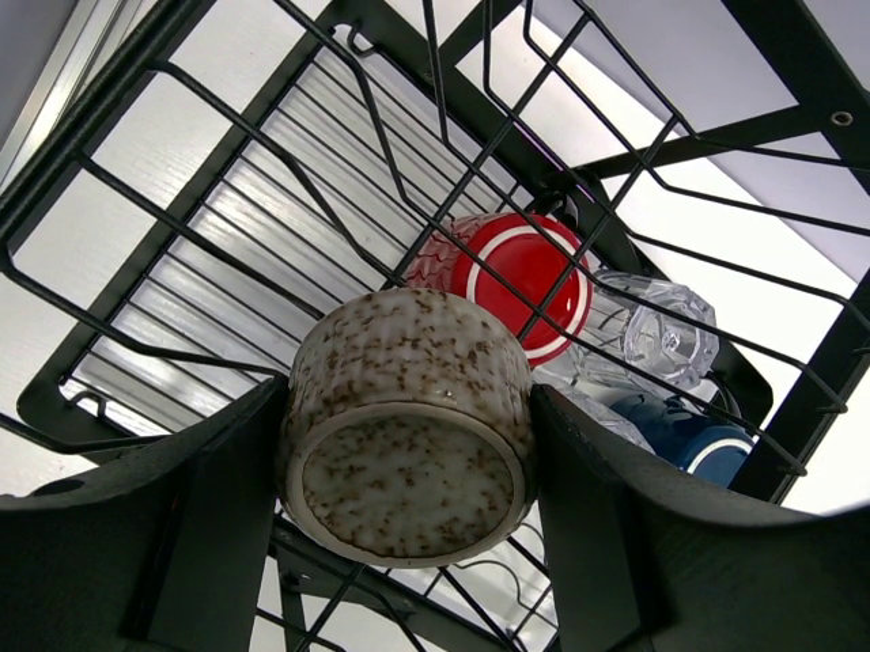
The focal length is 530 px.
Input: Tell me whether the red mug located at (503, 241) is left or right of the end effector.
Output: right
Input: Along the gripper's pointing direction, how far is the fingertip plane from the dark blue mug located at (704, 447), in centimeters? Digits only.
Output: 7.4
Input: I want to know the distance between the gripper fingertips and the beige speckled cup located at (405, 455). I need it in centimeters. Digits only.
Output: 2.9
Input: What's the sideways correction so the jaws line up with the dark blue mug located at (704, 447), in centimeters? Digits only. Count right as positive.
Output: 17.5
Input: What's the remaining forward stroke to the red mug located at (503, 241), in centimeters? Digits only.
Output: 12.7
